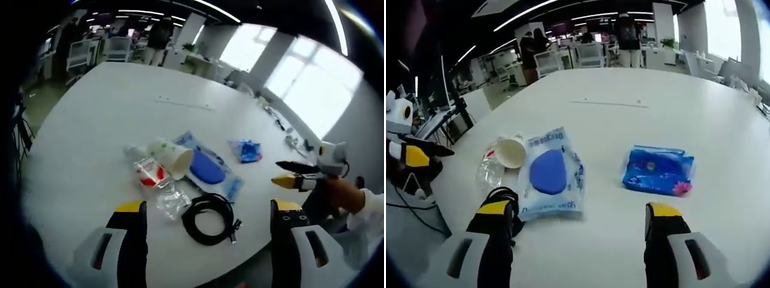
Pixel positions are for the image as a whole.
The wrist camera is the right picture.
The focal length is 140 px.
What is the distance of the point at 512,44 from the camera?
418.1cm

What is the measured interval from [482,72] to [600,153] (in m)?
6.051

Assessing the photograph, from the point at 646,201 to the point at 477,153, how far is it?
1.574 feet

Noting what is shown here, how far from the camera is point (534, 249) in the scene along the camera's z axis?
0.169 metres

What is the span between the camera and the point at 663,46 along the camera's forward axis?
2267 millimetres

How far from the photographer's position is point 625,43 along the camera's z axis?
196.5 centimetres

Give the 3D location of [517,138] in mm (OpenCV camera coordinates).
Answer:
(-130, -12, 291)

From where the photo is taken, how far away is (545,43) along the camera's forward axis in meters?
2.645

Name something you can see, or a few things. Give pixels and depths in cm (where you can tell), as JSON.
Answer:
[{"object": "cup", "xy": [511, 150], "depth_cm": 27.9}, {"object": "blue pack", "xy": [659, 171], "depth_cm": 22.8}, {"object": "bag", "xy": [552, 206], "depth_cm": 21.2}, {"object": "table", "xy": [638, 119], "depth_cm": 37.8}, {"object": "bottle", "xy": [489, 173], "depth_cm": 25.8}, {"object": "cable", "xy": [508, 197]}]

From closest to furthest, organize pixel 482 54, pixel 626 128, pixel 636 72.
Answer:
1. pixel 626 128
2. pixel 636 72
3. pixel 482 54

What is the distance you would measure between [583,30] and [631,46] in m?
1.681

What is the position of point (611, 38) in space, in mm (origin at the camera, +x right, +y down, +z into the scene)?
(790, -2450, 2634)

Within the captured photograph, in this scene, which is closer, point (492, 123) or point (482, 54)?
point (492, 123)

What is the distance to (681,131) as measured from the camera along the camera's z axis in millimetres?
307

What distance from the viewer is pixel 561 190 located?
0.242 metres

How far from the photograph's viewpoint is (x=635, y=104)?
1.465 ft

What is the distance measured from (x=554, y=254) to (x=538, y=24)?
6187 millimetres

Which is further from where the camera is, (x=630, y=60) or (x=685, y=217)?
(x=630, y=60)
